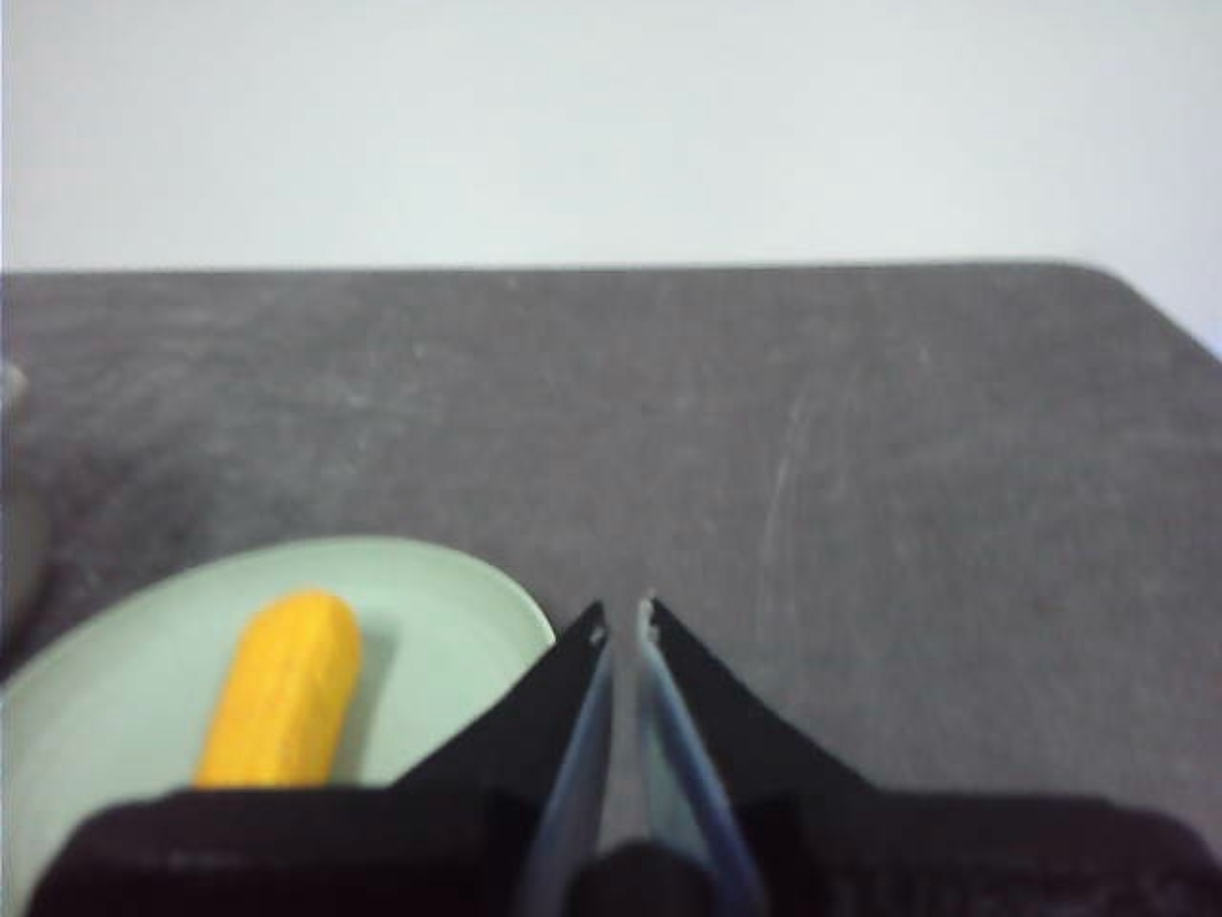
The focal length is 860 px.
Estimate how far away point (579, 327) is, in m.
0.654
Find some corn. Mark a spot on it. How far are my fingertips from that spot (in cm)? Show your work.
Where the fingertips would meet: at (625, 622), depth ≈ 13.4 cm
Corn: at (277, 721), depth ≈ 27.2 cm
Forward = object depth - fingertip depth = 27.2 - 13.4 = 13.8 cm
Right of the fingertips ≈ -10.9 cm
Down from the fingertips ≈ 5.7 cm
Distance = √(forward² + right² + down²) = √(13.8² + (-10.9)² + 5.7²) = 18.5 cm
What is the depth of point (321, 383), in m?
0.583
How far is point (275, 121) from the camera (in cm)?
73.7
